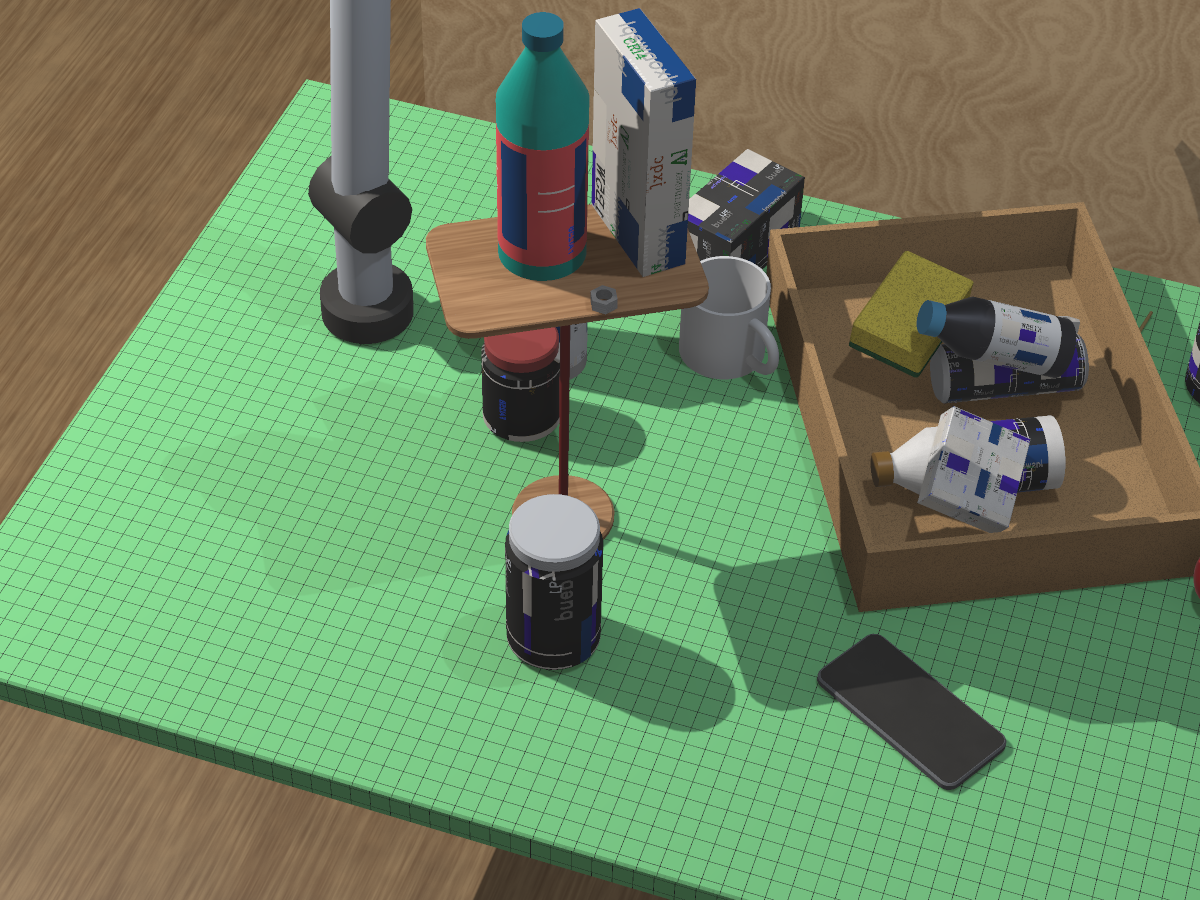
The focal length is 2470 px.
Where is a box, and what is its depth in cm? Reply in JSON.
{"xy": [642, 140], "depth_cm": 181.7}
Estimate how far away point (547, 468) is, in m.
2.170
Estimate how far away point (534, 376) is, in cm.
213.0
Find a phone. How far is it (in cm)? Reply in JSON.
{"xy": [912, 711], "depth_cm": 198.2}
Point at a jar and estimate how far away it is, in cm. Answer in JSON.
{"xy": [521, 384], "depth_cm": 213.1}
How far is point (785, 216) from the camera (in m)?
2.339
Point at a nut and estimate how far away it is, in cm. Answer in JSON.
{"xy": [602, 304], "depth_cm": 186.9}
